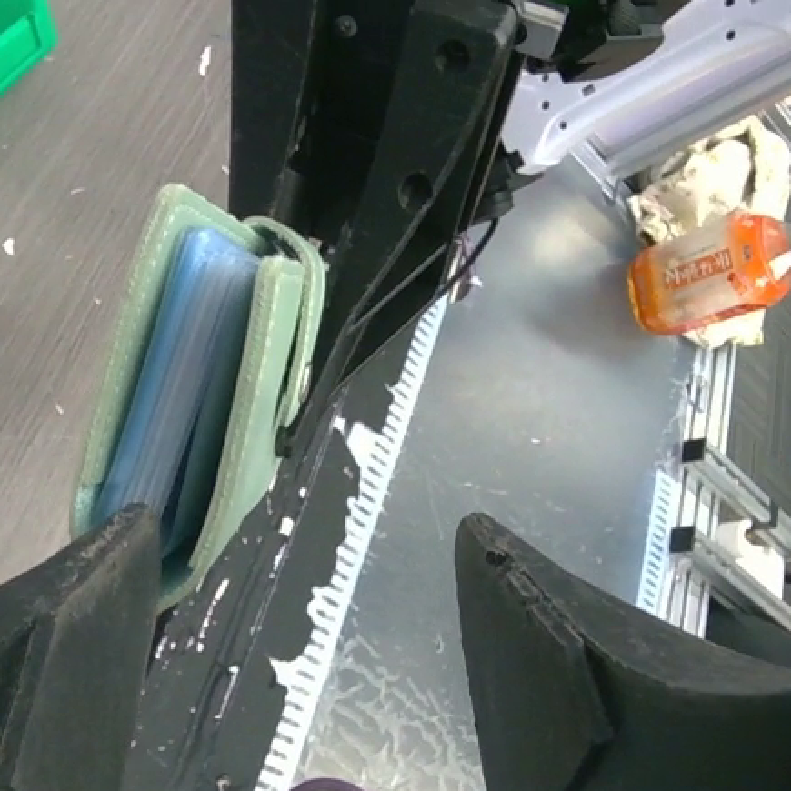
Only counting the approach direction, the card holder at pixel (291, 271) is forward of the fingertip plane by 1.2 inches.
